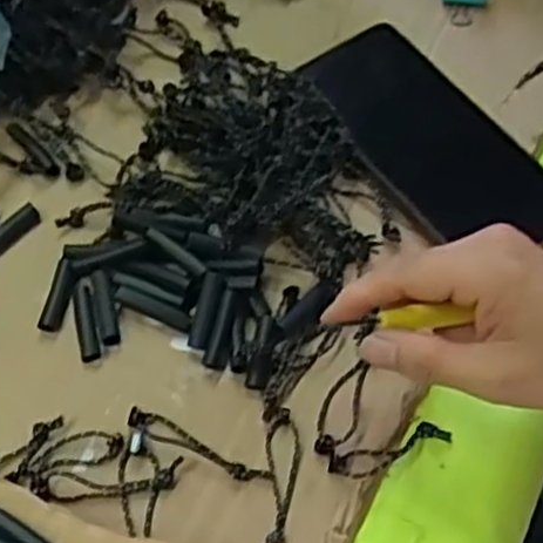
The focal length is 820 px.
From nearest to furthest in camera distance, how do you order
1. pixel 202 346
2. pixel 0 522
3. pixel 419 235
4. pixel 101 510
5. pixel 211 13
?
pixel 0 522 → pixel 101 510 → pixel 202 346 → pixel 419 235 → pixel 211 13

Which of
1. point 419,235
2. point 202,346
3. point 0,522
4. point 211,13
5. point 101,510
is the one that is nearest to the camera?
point 0,522

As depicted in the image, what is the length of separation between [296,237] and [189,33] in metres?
0.156

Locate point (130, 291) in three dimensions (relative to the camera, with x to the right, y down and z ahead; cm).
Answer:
(-6.8, 1.0, 39.4)

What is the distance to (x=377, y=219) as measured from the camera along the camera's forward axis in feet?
1.420

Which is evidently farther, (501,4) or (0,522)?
(501,4)

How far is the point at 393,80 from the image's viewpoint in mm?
469

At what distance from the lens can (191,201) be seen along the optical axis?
1.392 ft

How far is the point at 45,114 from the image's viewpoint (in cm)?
44.6

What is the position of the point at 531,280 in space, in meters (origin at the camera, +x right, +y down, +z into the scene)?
(0.095, 0.004, 0.307)

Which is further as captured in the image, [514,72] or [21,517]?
[514,72]

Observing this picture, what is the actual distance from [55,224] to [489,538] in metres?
0.259

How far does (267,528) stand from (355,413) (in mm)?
67

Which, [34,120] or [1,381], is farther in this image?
[34,120]

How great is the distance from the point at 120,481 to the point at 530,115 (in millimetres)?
306

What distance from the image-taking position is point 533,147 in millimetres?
473

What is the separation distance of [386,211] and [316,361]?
3.67 inches

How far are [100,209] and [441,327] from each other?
0.181 m

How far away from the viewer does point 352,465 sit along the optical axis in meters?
0.365

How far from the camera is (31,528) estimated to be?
31.7cm

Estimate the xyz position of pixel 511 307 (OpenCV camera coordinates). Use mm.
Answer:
(88, 14, 307)

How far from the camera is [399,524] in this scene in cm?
36.5

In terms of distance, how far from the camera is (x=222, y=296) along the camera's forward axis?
0.391 metres
